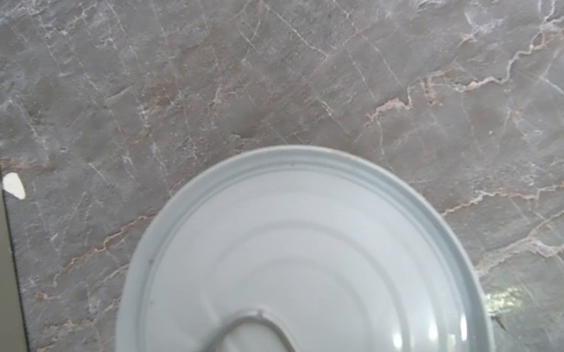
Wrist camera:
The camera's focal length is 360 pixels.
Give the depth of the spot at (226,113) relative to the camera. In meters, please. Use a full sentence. Measured from the camera, the spot at (226,113) is 0.140 m away.
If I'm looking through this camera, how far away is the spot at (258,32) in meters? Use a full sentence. The spot at (258,32) lies at roughly 0.139 m from the camera.
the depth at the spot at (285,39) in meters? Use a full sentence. The camera depth at the spot at (285,39) is 0.137 m.
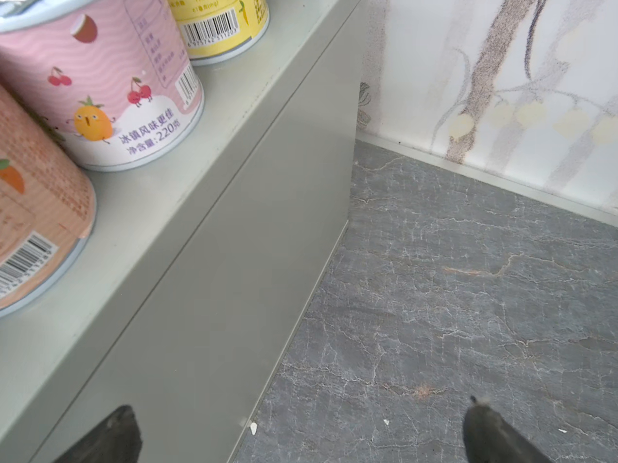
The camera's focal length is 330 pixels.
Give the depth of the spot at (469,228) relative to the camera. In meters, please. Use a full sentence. Measured from the camera, the spot at (469,228) is 0.528 m away.
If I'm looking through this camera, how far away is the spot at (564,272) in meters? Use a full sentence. The spot at (564,272) lies at roughly 0.486 m from the camera.
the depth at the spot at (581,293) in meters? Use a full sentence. The camera depth at the spot at (581,293) is 0.471 m.
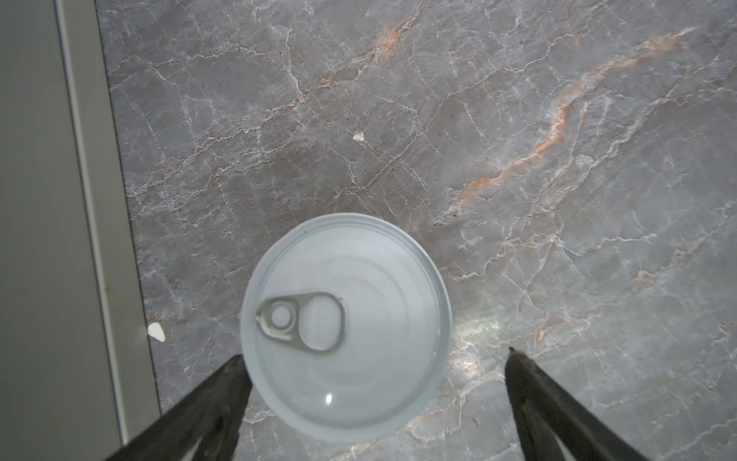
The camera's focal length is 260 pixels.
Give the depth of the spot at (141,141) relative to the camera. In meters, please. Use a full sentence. Measured from the camera, the spot at (141,141) is 0.161 m away.
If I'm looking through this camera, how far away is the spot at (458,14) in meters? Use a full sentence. The spot at (458,14) lies at roughly 0.161 m from the camera.
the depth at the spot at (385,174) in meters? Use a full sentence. The camera depth at the spot at (385,174) is 0.158 m.
